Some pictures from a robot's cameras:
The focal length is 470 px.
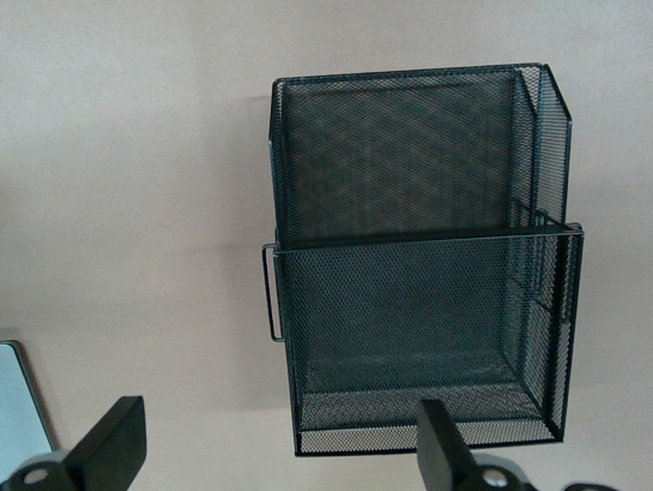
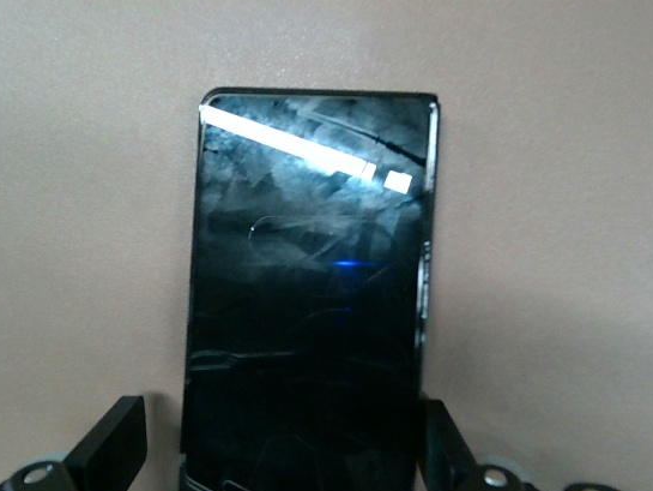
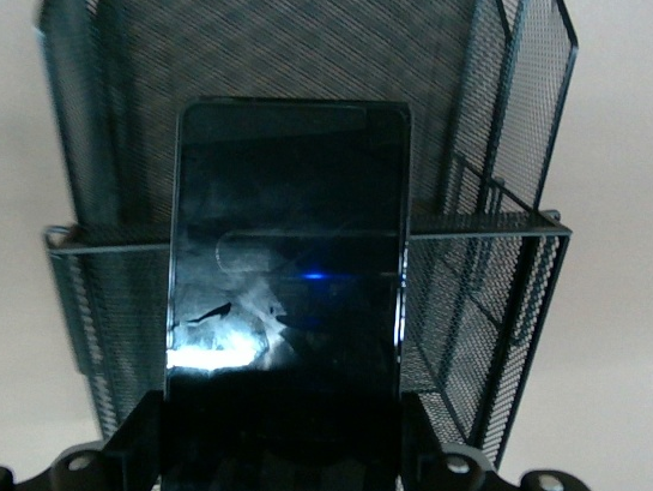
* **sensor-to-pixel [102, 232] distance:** 0.209 m
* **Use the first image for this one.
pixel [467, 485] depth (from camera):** 0.104 m
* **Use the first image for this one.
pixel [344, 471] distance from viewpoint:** 0.614 m
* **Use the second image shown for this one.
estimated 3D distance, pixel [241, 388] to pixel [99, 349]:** 0.053 m
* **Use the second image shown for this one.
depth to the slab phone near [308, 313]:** 0.139 m
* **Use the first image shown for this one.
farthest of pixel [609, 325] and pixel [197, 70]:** Pixel [609, 325]
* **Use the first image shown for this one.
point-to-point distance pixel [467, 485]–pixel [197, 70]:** 0.468 m
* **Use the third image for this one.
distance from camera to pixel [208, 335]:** 0.139 m
